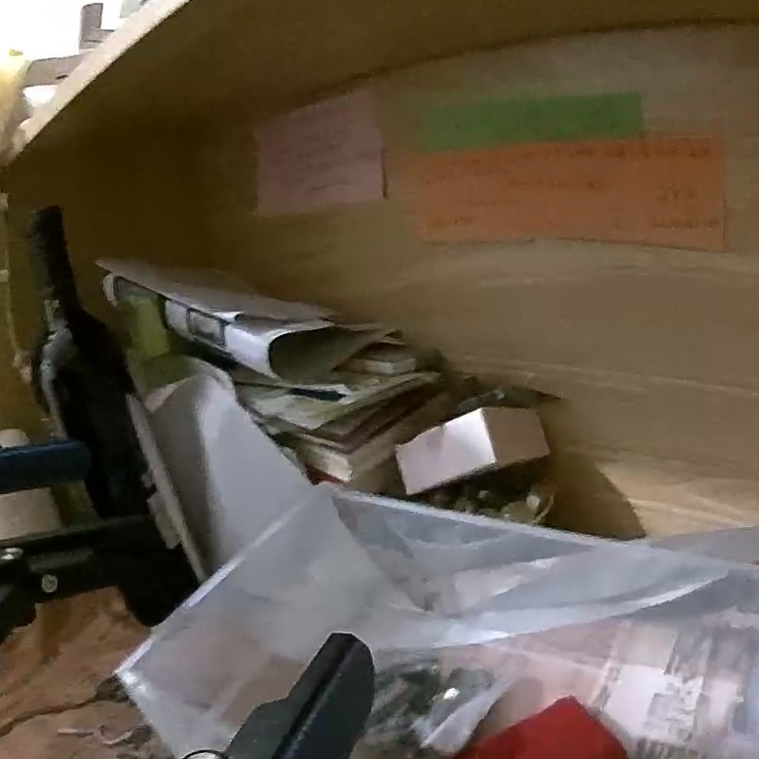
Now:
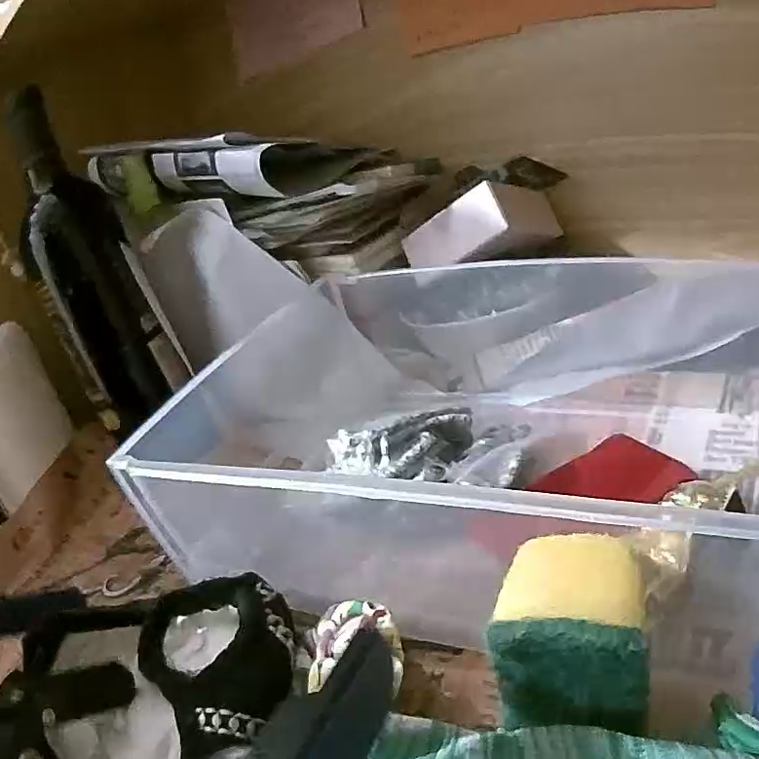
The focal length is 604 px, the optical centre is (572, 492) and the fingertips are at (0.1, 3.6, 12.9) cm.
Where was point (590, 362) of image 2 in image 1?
[558, 600]
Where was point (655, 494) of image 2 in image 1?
out of view
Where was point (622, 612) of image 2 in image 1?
out of view
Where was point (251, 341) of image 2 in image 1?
[252, 552]
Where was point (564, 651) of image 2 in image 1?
out of view
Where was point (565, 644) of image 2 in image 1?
out of view
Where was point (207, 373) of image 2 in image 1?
[209, 587]
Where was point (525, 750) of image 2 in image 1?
out of view
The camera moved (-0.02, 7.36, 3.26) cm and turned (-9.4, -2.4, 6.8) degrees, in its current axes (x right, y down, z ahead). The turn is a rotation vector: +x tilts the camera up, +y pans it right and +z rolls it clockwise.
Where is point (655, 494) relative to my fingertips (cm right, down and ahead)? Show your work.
Same point in image 1: out of view, so can't triangulate
Depth ~ 21.5 cm
Right of the camera = (x - centre x) * depth / focal length = (655 - 572) * 21.5 / 604 = 3.0 cm
Down from the camera = (y - centre y) * depth / focal length = (494 - 492) * 21.5 / 604 = 0.1 cm
Offset = (right, down, depth) - fingertips = (3.0, 0.1, 21.5) - (0.1, 3.6, 12.9) = (2.9, -3.5, 8.6) cm
Between the fingers? no
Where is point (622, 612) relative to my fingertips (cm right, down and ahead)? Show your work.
Same point in image 1: out of view, so can't triangulate
Depth ~ 11.5 cm
Right of the camera = (x - centre x) * depth / focal length = (622 - 572) * 11.5 / 604 = 1.0 cm
Down from the camera = (y - centre y) * depth / focal length = (612 - 492) * 11.5 / 604 = 2.3 cm
Offset = (right, down, depth) - fingertips = (1.0, 2.3, 11.5) - (0.1, 3.6, 12.9) = (0.9, -1.3, -1.4) cm
Between the fingers? maybe
